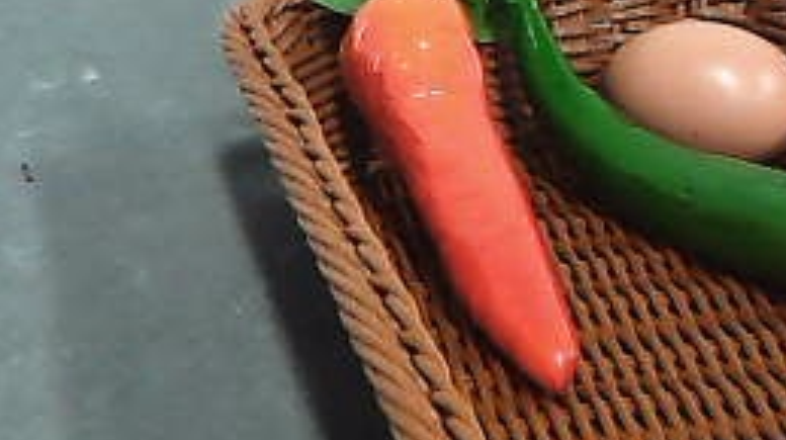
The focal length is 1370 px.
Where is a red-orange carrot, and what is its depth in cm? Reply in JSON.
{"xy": [414, 68], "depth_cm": 38.6}
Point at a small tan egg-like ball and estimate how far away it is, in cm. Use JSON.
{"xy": [717, 89], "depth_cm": 40.8}
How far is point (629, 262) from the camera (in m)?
0.389
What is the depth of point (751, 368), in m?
0.344
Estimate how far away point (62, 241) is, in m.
0.443
